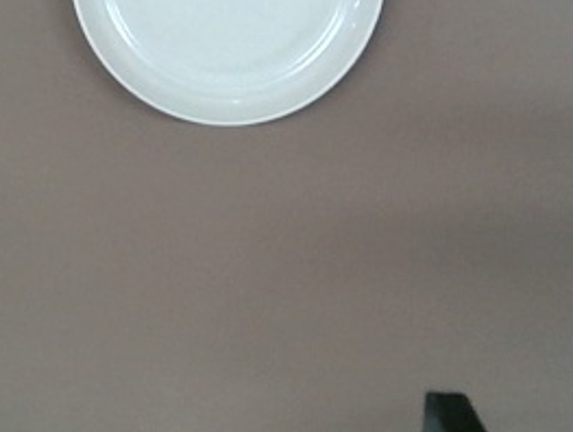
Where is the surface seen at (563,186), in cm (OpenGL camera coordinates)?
(19.3, 2.2, -60.2)

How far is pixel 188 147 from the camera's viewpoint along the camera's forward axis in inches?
22.60

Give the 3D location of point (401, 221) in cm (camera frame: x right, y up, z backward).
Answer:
(8.0, -0.2, -60.4)

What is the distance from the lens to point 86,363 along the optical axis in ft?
2.054

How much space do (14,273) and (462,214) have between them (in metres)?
0.319

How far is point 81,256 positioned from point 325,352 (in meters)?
0.190

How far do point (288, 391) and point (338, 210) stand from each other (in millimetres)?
145

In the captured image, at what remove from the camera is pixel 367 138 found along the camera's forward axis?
58.0cm

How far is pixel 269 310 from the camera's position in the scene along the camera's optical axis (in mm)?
621

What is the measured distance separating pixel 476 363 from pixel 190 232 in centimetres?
23.3

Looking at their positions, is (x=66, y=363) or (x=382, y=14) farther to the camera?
(x=66, y=363)

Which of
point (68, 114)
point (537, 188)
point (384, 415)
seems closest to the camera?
point (68, 114)

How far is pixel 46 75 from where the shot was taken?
21.60 inches

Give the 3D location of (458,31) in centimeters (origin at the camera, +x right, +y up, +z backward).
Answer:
(11.5, 12.3, -55.9)

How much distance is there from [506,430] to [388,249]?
17.5 centimetres

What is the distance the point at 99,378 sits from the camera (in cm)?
63.1

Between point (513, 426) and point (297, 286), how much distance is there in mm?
201

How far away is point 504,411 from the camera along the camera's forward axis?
26.12 inches

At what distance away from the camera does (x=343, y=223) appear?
60.1cm

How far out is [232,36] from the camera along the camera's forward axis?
21.44 inches

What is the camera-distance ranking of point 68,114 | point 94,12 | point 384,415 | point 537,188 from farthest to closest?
point 384,415, point 537,188, point 68,114, point 94,12

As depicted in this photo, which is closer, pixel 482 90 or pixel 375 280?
pixel 482 90

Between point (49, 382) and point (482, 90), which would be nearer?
point (482, 90)
